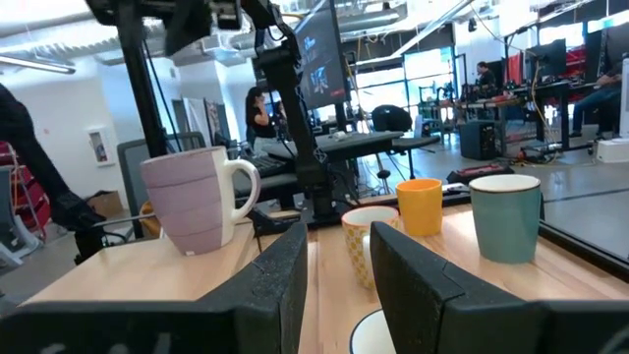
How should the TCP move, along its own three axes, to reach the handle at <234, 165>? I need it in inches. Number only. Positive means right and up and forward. -3.6, -1.9, 8.7
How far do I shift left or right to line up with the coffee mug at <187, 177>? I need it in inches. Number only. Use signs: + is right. -5.1
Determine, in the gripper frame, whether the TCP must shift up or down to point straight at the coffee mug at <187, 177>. down
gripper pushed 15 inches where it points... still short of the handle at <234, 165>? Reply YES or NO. NO.
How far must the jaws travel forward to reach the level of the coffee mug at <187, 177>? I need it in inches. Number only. 7.5
